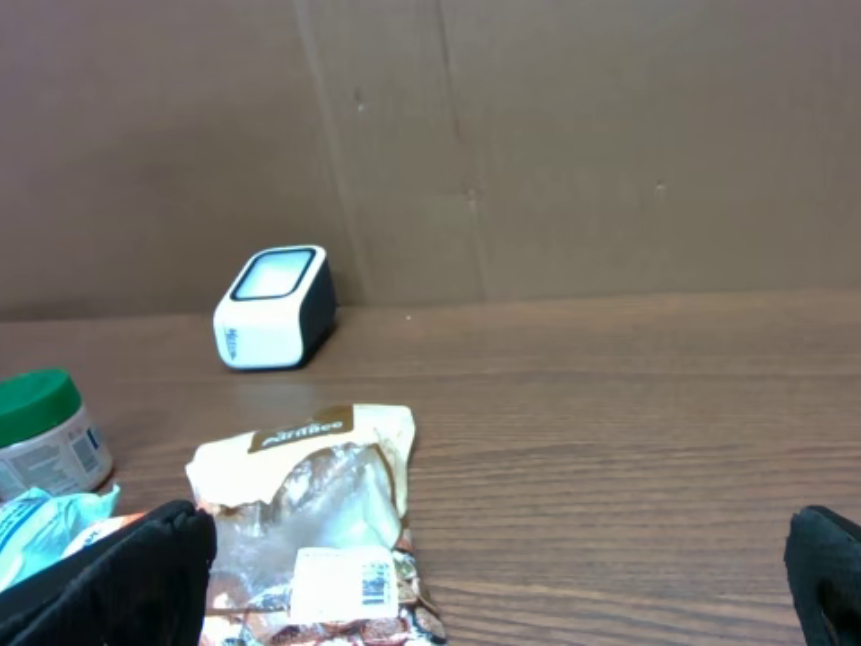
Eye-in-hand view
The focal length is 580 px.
- Suppose the gripper picks items starting from the bottom of the frame and working up. Which of the jar or the teal pack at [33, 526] does it pick first? Answer in JSON.
- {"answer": "the teal pack"}
- If this photo were flipped left to right, which half would the jar appear in, right or left? Answer in JSON.
- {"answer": "right"}
- Would a gripper entering from the left border of the photo reach the teal pack sooner than one entering from the right border? Answer in JSON.
- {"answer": "yes"}
- Scanning this image left to right, as in English, would you reach the jar before or after the centre? Answer in JSON.
- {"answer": "before"}
